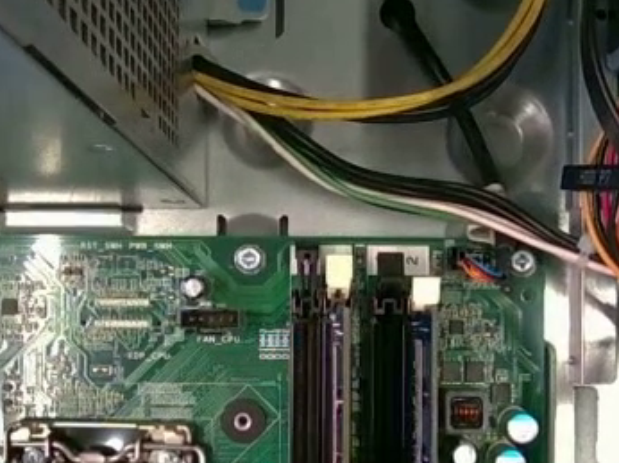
If I'm looking through this camera, how far away is the upright ram at (398, 417)? Reply in plain English.

170 mm.

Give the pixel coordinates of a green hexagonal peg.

I can't tell, because I don't see any green hexagonal peg.

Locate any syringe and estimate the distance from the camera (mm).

I can't spot any syringe.

